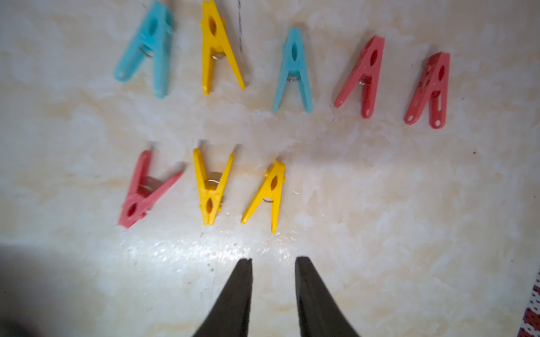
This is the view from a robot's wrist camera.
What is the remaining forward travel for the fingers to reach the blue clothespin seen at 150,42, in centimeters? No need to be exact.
It's 9 cm.

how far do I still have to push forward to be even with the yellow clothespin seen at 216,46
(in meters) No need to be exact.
Around 0.09 m to go.

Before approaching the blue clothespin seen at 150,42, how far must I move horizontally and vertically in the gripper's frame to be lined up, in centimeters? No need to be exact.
In the gripper frame, pointing the fingers straight at the blue clothespin seen at 150,42 calls for a shift of 8 cm to the left and 10 cm up.

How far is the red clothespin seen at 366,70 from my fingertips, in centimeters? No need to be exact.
roughly 15 cm

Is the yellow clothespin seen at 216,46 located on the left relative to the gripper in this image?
yes

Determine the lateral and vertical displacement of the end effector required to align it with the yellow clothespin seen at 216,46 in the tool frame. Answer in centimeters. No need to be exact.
You'd move 4 cm to the left and 10 cm up.

